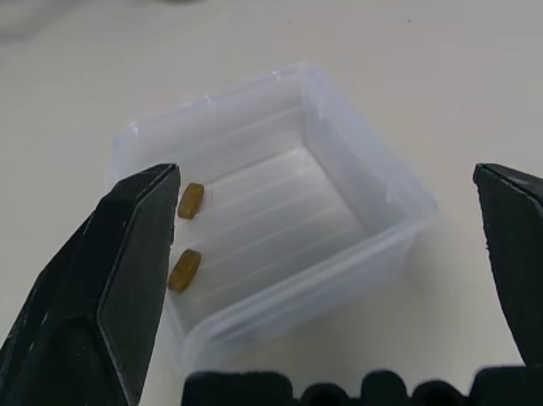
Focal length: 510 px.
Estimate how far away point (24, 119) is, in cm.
29.7
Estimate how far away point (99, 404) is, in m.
0.08
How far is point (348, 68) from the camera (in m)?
0.31
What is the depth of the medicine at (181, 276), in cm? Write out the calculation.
True size ≈ 1.8 cm
Edges: (174, 291), (194, 250)
Apparent size = √((194 - 174)² + (291 - 250)²) = 46 px
Distance from the camera = focal length · true size / apparent size = 510 · 1.8 / 46 = 20.0 cm
